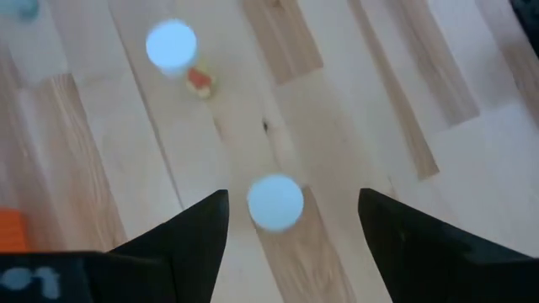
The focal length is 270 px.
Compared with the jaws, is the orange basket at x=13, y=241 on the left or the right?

left

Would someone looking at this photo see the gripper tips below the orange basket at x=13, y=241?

no

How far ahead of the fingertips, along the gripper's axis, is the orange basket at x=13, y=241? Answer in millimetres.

52 mm

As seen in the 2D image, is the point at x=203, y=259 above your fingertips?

no

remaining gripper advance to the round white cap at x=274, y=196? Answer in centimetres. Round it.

2 cm

